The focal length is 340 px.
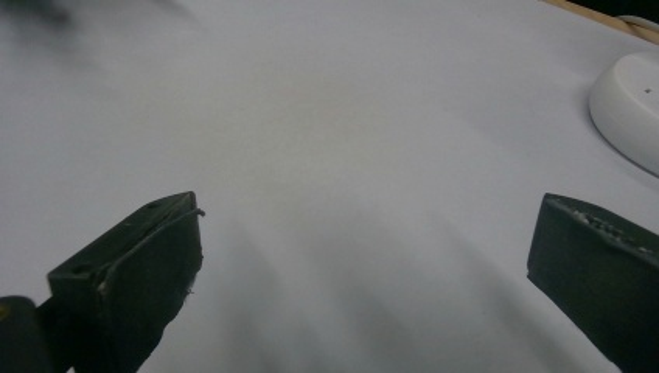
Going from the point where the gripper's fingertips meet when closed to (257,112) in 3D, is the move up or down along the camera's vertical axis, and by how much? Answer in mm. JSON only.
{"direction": "up", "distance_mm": 53}

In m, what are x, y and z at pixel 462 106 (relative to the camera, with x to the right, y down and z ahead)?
(0.090, -0.054, 0.228)

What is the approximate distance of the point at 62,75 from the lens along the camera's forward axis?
22.8 centimetres

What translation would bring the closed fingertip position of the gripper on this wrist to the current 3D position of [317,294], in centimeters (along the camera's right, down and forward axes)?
(-1.3, 3.7, 2.5)

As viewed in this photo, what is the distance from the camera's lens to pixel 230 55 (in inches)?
10.12

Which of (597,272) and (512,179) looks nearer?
(597,272)

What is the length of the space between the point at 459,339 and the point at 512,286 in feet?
0.12

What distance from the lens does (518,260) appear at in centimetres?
15.2

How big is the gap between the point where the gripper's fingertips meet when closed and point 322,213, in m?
0.05

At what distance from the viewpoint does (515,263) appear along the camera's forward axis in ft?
0.49

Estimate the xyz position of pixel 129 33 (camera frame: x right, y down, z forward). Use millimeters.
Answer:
(-161, -124, 271)

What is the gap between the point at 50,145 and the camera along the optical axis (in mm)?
184

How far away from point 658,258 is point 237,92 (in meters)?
0.22

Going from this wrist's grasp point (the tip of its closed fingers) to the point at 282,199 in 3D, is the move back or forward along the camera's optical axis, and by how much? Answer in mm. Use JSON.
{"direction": "forward", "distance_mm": 56}

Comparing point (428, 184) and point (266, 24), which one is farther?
point (266, 24)

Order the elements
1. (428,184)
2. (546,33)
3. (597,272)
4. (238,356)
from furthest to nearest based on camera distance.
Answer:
1. (546,33)
2. (428,184)
3. (238,356)
4. (597,272)

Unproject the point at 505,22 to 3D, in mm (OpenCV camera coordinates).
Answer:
(170, -157, 323)

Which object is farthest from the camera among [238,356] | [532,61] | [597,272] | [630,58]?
[532,61]

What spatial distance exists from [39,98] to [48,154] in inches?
2.28

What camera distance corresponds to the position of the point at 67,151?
0.598 feet

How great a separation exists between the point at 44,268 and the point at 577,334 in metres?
0.22

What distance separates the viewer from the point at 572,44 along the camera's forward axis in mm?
300

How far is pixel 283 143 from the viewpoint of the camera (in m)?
0.20

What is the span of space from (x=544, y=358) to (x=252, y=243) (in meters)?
0.12

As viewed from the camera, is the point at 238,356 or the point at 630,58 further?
the point at 630,58

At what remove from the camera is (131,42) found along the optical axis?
26.2 centimetres
